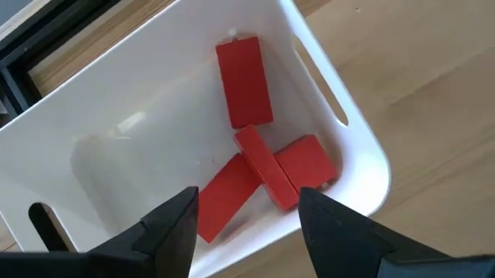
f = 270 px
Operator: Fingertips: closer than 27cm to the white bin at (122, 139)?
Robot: yep
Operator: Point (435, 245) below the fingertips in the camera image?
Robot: yep
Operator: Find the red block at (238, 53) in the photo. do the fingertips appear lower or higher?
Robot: lower
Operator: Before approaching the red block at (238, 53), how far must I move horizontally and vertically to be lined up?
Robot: left: 0.3cm; up: 5.6cm
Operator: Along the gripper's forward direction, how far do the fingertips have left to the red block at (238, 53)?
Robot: 11.0cm
